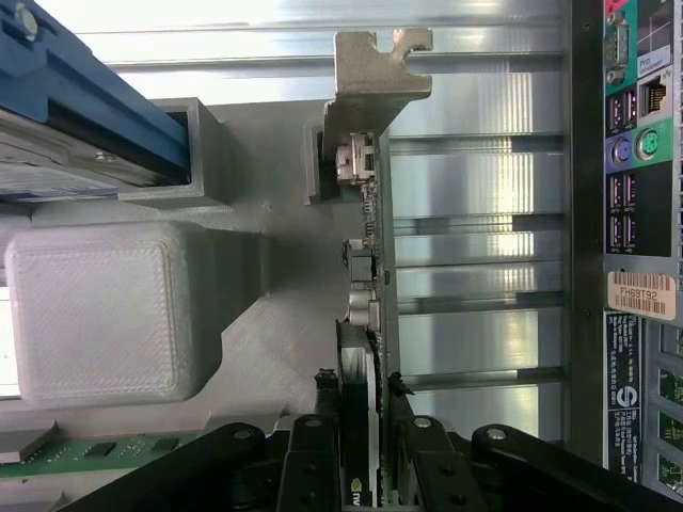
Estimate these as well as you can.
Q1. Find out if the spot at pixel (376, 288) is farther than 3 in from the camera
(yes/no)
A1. Yes.

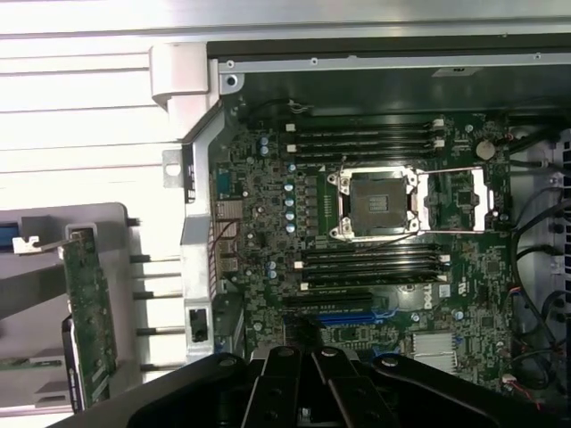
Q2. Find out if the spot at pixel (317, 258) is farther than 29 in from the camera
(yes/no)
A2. No.

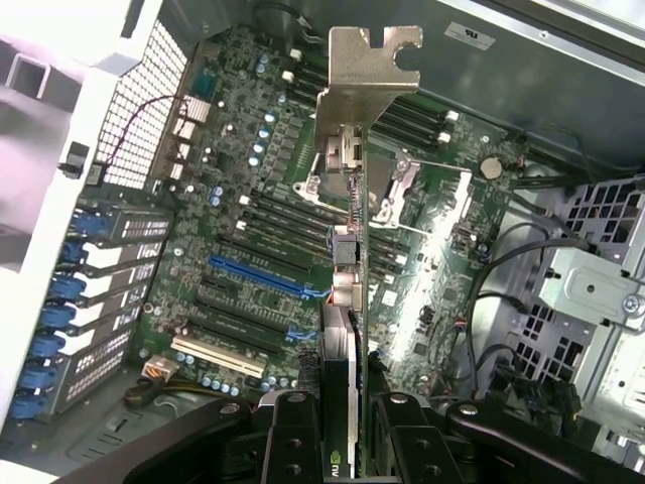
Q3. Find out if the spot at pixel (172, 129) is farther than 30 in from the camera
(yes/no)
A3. No.

